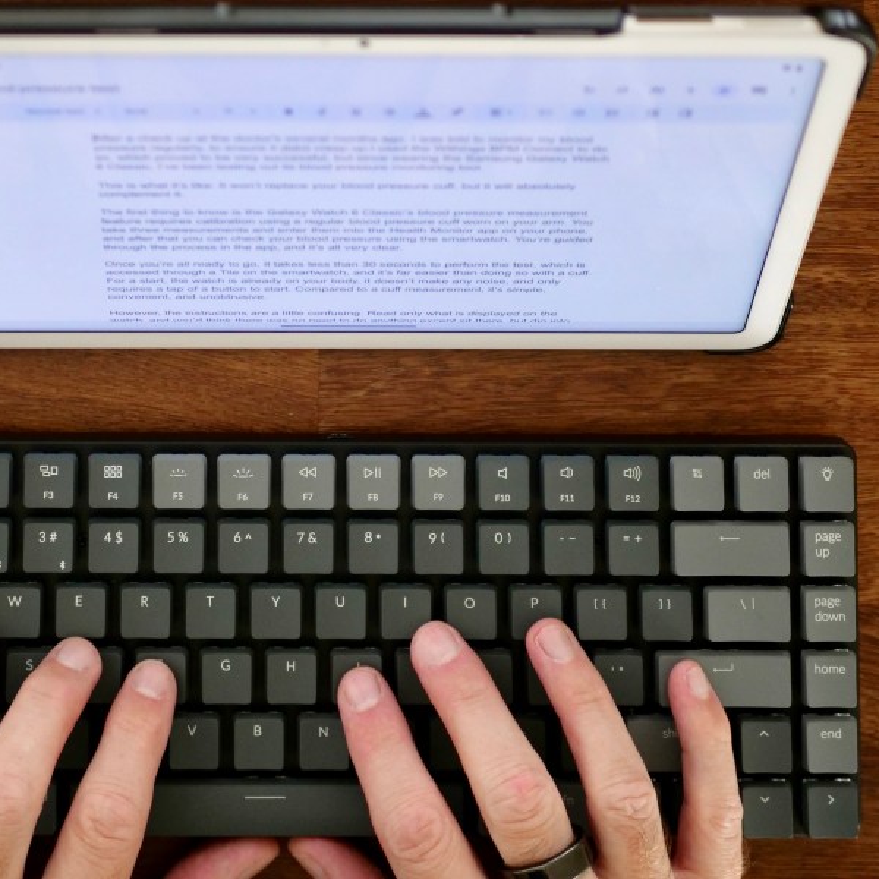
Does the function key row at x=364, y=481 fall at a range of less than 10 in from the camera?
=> no
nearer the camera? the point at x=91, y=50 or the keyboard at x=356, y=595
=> the point at x=91, y=50
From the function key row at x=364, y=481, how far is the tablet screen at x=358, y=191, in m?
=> approx. 0.088 m
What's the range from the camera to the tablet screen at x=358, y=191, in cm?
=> approx. 36.2 cm
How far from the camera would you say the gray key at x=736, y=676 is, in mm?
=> approx. 399 mm
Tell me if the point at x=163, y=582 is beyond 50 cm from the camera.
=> no
